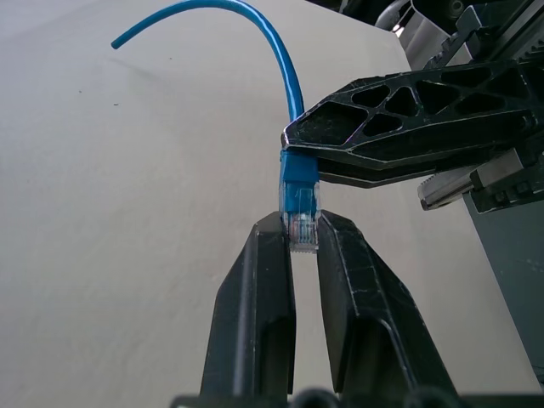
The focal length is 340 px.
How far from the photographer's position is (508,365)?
15.3cm

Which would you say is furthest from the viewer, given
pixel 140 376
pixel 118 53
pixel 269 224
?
pixel 118 53

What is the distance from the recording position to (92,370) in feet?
0.362

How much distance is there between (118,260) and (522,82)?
155 mm

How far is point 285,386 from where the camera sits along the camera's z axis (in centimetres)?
6.6

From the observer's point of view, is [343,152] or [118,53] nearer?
[343,152]

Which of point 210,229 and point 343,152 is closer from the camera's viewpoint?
point 343,152

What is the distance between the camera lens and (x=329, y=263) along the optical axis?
3.04 inches

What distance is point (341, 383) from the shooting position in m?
0.068

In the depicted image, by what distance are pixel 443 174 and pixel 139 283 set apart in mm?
123

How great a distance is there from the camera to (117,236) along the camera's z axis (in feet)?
0.483

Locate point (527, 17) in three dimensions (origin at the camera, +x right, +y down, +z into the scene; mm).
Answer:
(81, -60, 105)

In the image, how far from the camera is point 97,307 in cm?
12.5

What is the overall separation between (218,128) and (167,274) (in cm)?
11.3

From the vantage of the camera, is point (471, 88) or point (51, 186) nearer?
point (471, 88)

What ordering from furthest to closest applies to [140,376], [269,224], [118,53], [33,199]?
[118,53], [33,199], [140,376], [269,224]

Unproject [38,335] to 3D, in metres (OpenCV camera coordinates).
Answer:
(-0.080, 0.045, 0.113)

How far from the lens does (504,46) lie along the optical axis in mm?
109

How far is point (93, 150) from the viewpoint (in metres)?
0.179

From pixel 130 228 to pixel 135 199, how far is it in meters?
0.018

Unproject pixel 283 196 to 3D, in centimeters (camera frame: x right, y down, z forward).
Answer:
(0.3, -0.2, 9.3)

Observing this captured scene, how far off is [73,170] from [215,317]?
141mm

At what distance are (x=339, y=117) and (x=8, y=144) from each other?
6.60 inches
